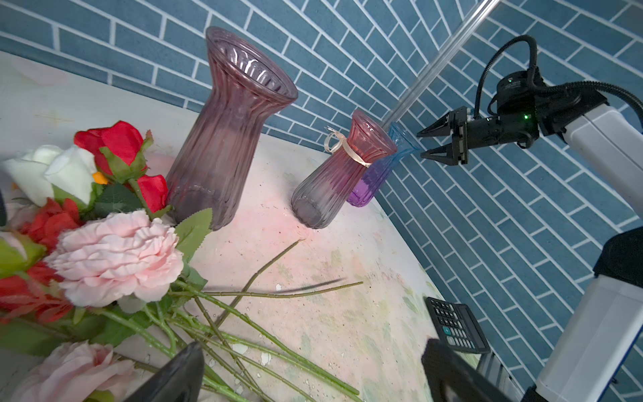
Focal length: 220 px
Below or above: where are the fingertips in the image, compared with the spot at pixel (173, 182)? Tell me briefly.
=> The fingertips appear below the spot at pixel (173, 182) in the image.
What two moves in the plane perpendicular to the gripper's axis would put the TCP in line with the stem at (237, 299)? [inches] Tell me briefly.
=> You'd move 3.8 in to the left and 5.4 in down.
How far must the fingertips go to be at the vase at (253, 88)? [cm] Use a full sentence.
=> The Euclidean distance from the gripper fingertips to the vase at (253, 88) is 20.1 cm.
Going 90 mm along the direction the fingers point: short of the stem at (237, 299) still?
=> Yes.
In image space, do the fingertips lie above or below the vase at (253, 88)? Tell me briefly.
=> In the frame, the fingertips are below the vase at (253, 88).
